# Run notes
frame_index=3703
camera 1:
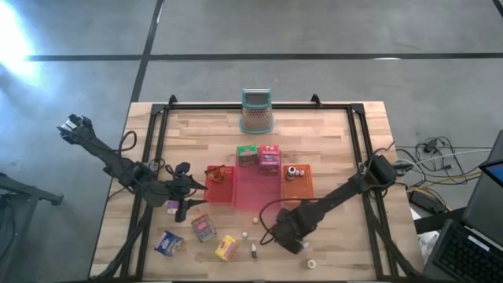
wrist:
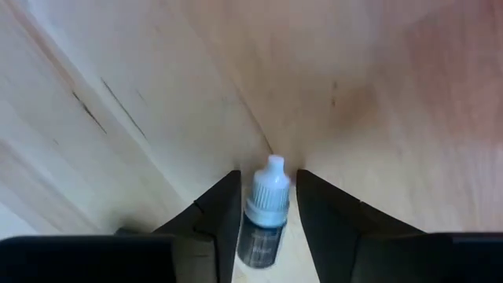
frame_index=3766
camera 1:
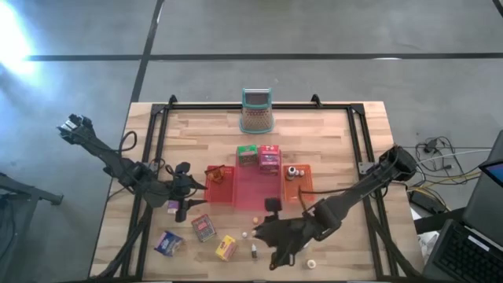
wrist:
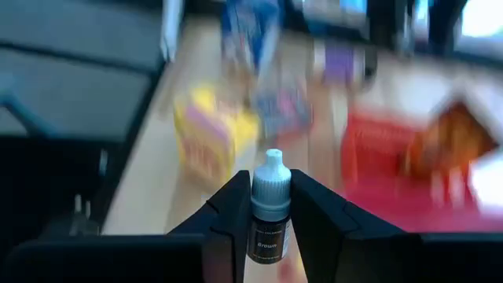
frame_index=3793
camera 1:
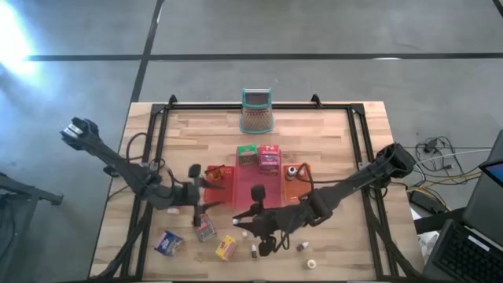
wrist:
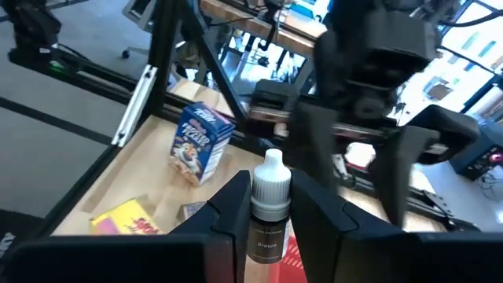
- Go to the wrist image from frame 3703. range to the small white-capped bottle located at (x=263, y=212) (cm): 10.2
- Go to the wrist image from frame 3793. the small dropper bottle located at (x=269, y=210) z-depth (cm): 9.5
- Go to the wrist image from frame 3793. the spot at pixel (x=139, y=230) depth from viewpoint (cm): 21.9
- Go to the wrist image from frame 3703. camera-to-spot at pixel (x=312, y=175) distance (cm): 9.9
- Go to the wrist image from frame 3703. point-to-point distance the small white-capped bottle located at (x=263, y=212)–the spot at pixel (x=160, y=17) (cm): 7.9
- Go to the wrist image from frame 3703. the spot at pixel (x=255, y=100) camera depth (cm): 9.6
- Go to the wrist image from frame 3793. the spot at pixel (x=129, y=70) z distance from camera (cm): 210.5
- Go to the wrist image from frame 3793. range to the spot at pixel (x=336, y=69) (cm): 21.6
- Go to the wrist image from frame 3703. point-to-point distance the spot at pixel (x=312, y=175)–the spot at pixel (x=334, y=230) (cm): 3.0
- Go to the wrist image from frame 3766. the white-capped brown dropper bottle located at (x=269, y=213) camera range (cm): 9.5
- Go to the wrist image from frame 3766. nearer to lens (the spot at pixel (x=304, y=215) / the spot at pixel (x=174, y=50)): spot at pixel (x=304, y=215)
